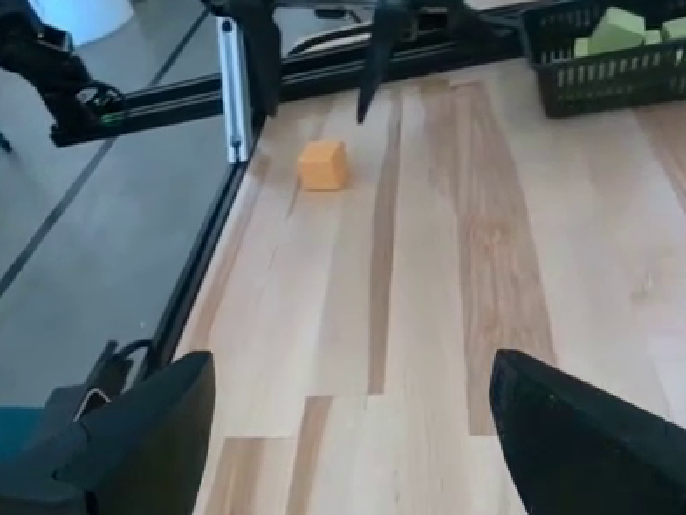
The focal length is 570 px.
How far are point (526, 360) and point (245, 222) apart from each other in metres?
0.38

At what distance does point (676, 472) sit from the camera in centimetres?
6.3

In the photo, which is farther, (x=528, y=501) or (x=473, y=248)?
(x=473, y=248)

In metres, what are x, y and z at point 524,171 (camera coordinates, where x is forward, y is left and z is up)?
(0.422, -0.131, 0.062)

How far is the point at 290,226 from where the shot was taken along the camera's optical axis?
0.44 m

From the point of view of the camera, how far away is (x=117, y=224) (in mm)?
2179

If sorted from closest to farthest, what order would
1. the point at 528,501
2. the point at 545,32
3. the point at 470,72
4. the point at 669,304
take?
the point at 528,501, the point at 669,304, the point at 545,32, the point at 470,72

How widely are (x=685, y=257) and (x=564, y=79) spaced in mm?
170

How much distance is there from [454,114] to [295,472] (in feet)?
1.14

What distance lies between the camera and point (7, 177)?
2.78m

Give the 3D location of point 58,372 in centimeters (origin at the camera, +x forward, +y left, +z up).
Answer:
(160.9, 85.0, -34.3)

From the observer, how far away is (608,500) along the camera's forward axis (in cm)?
7.2

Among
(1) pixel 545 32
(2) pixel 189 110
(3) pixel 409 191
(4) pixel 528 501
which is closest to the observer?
(4) pixel 528 501

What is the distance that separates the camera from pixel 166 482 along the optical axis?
76 millimetres

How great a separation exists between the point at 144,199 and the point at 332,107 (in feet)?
6.18

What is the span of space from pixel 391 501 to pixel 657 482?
21.4 centimetres

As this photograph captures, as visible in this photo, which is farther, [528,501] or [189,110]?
[189,110]

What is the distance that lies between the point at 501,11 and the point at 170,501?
2.102ft

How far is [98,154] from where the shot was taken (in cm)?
272.1

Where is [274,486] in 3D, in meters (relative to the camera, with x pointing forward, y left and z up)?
(0.278, 0.035, -0.115)

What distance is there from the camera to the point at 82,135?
2.171ft

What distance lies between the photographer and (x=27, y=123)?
3.31 meters

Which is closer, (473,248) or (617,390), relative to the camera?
(617,390)
